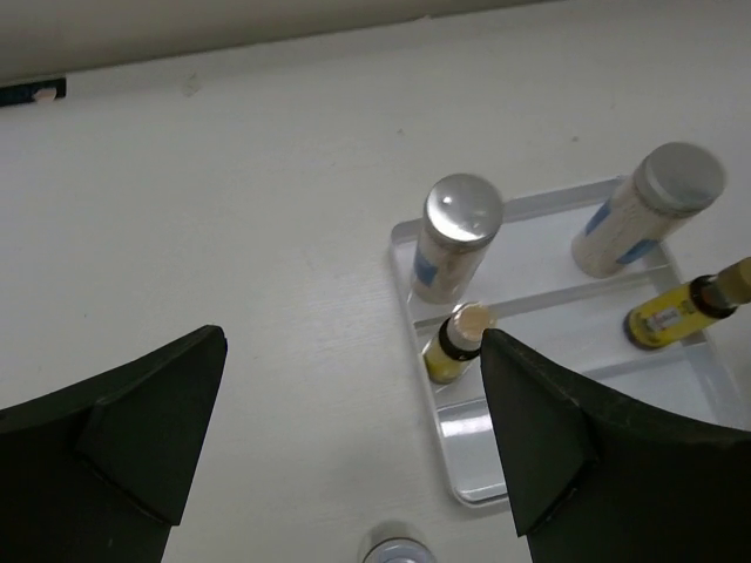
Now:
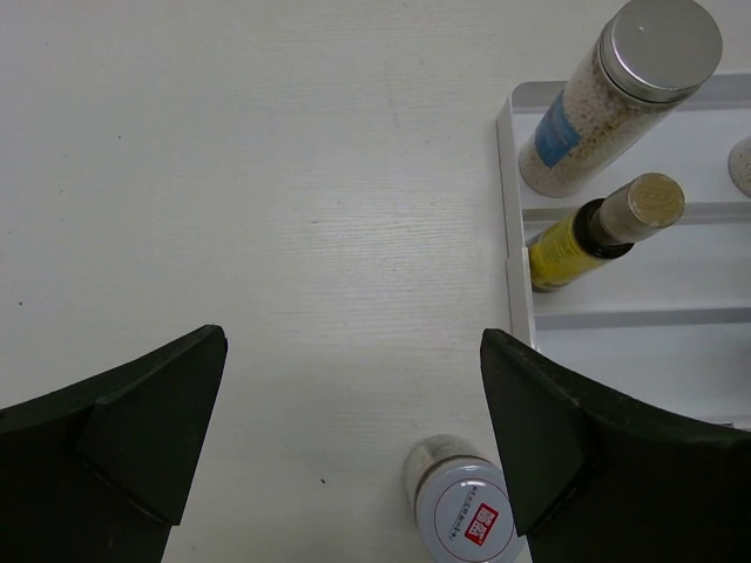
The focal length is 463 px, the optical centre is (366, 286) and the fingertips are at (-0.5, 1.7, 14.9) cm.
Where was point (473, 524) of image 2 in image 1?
out of view
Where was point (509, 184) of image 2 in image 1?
[403, 302]
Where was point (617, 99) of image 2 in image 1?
[446, 247]
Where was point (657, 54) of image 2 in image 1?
[462, 216]
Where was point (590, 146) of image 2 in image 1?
[445, 272]
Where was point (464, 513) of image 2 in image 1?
out of view
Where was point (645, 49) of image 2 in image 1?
[452, 214]
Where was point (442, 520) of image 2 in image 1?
out of view
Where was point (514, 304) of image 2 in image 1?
[425, 398]
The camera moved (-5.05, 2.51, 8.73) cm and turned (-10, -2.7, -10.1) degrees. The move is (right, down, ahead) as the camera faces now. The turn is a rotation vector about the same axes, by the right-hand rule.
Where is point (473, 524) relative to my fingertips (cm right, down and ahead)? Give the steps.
Same point in image 1: out of view, so can't triangulate
Depth by eye ≈ 25.2 cm
Right of the camera ≈ 5.9 cm
Down from the camera ≈ 13.2 cm
From the fingertips = (right, down, depth) - fingertips = (5.9, 13.2, 25.2) - (-0.5, 1.7, 14.9) = (6.4, 11.5, 10.3) cm
Is that point where the fingertips would close? no
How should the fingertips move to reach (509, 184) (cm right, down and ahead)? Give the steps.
Same point in image 1: (403, 302)
Lens distortion: small
Without the rotation = (403, 302) rotated by (10, 2.7, 10.1) degrees = (429, 229)
Parallax in x = 429 - 509 = -80 px
Pixels from centre = 429 - 366 = 63 px
Depth = (focal length · move right - pixels from centre · move ahead) / parallax = (463 · (-5.05) - 63 · 8.73) / (-80) = (-2338.15 - 549.99) / (-80) = -2888.14 / (-80) = 36.1 cm
Right of the camera = (x - centre x) · depth / focal length = (509 - 366) · 36.1 / 463 = 11.1 cm
Down from the camera = (y - centre y) · depth / focal length = (184 - 286) · 36.1 / 463 = -8.0 cm
From the fingertips = (right, down, depth) - fingertips = (11.1, -8.0, 36.1) - (-0.5, 1.7, 14.9) = (11.6, -9.7, 21.2) cm
Is that point where the fingertips would close? no
